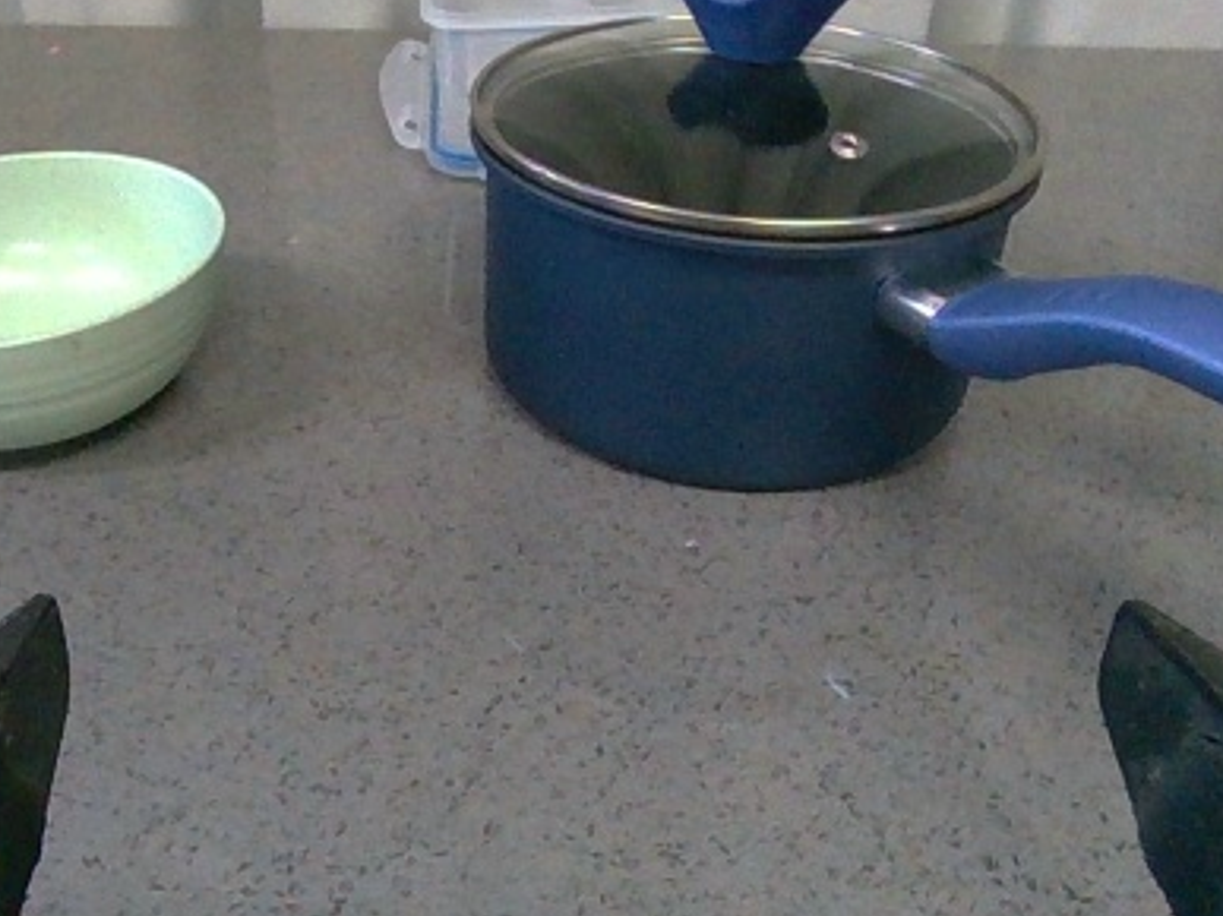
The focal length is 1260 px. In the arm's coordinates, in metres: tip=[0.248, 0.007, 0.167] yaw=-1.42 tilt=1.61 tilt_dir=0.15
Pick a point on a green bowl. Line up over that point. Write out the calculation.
Green bowl: at (1, 301)
Spot straight below the gripper: below the image
Gap right in the image ~ -0.172 m
Gap up in the image ~ 0.320 m
Image right, in the arm's axes = (cos(yaw), sin(yaw)) = (cos(-1.42), sin(-1.42)) = (0.150, -0.989)
Image up, in the arm's axes = (-sin(yaw), cos(yaw)) = (0.989, 0.150)
Move = gap right * image right + gap up * image up = -0.172 * (0.150, -0.989) + 0.320 * (0.989, 0.150) = (0.291, 0.218) m
New position = tip + move = (0.248, 0.007) + (0.291, 0.218) = (0.539, 0.225) m
Length of the move = sqrt(0.291**2 + 0.218**2) = 0.364 m
Lined up before moving (within 0.02 m)? 0.364 >= 0.02, so no
